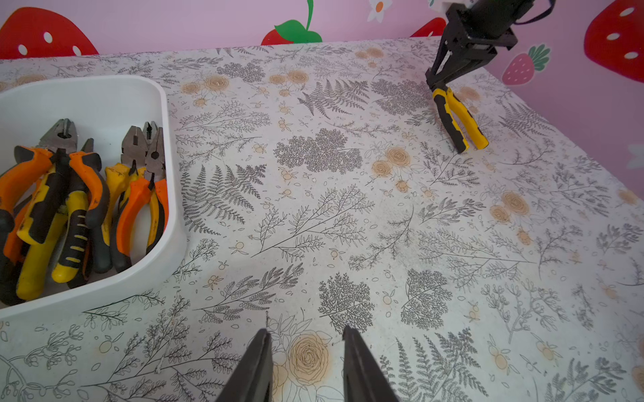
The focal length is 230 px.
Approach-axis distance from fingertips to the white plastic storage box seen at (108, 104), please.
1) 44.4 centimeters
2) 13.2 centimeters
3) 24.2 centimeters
3)
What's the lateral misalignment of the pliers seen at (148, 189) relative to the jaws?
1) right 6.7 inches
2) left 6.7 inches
2)
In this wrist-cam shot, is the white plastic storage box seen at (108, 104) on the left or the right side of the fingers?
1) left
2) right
1)
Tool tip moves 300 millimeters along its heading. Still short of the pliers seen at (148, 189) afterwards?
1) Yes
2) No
2)
